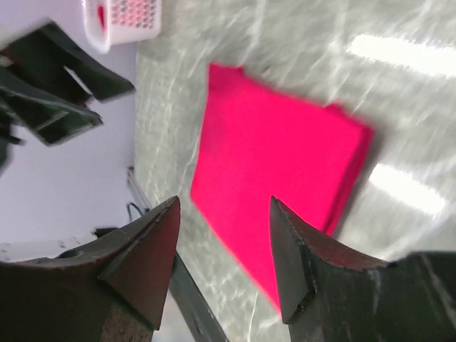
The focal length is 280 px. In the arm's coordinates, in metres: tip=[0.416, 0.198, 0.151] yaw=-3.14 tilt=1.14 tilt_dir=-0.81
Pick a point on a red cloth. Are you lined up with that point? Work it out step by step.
Red cloth: at (269, 142)
Going straight down, the gripper lands at: (370, 177)
Gap right in the picture ≈ -0.097 m
Gap up in the picture ≈ 0.023 m
Picture right, in the arm's axes = (cos(yaw), sin(yaw)) = (cos(-3.14), sin(-3.14)) = (-1.000, -0.002)
Picture up, in the arm's axes = (-sin(yaw), cos(yaw)) = (0.002, -1.000)
Move = gap right · picture right + gap up · picture up = -0.097 · (-1.000, -0.002) + 0.023 · (0.002, -1.000) = (0.097, -0.023) m
Target = tip + move = (0.416, 0.198) + (0.097, -0.023) = (0.513, 0.175) m
Distance to move = √(0.097² + (-0.023)²) = 0.100 m
Lined up (within 0.02 m)? 0.100 ≥ 0.02, so no
